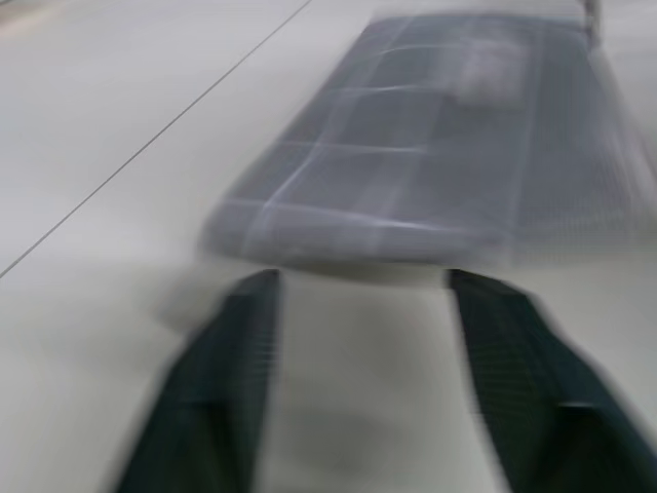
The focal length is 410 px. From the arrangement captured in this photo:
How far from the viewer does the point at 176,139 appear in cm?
21.4

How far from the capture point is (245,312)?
0.08 m

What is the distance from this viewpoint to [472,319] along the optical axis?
85 millimetres

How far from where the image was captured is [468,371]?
8.6cm

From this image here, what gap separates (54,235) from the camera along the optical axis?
0.18m

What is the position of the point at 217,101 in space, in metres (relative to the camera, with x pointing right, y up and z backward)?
(-0.064, 0.085, -0.233)

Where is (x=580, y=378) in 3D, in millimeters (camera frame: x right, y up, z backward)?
(39, -20, -61)

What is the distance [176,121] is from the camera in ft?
0.74

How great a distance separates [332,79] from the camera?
8.57 inches

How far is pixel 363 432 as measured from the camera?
8.9 cm

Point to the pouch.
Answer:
(442, 153)
